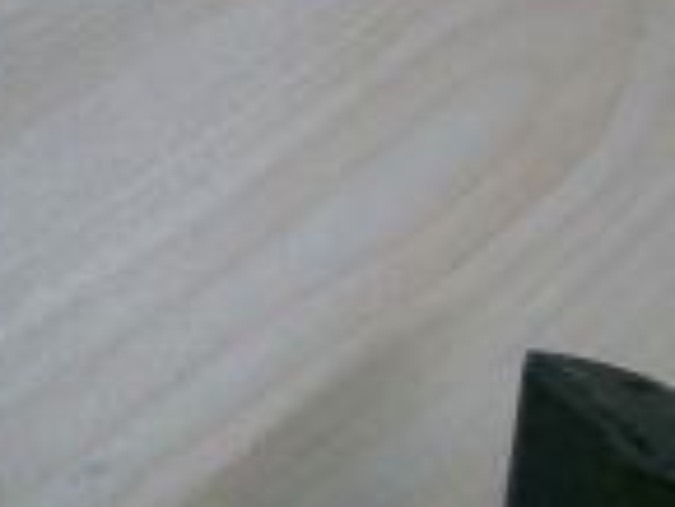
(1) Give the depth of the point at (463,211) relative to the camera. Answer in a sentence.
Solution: The z-distance from the camera to the point at (463,211) is 5.6 in.
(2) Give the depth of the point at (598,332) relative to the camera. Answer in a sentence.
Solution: The z-distance from the camera to the point at (598,332) is 5.5 in.
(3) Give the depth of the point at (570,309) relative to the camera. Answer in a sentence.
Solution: The z-distance from the camera to the point at (570,309) is 5.5 in.
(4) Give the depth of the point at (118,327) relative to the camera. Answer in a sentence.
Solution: The z-distance from the camera to the point at (118,327) is 4.7 in.
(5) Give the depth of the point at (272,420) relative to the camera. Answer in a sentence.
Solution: The z-distance from the camera to the point at (272,420) is 4.7 in.
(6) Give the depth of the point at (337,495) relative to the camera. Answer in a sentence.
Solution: The z-distance from the camera to the point at (337,495) is 4.6 in.
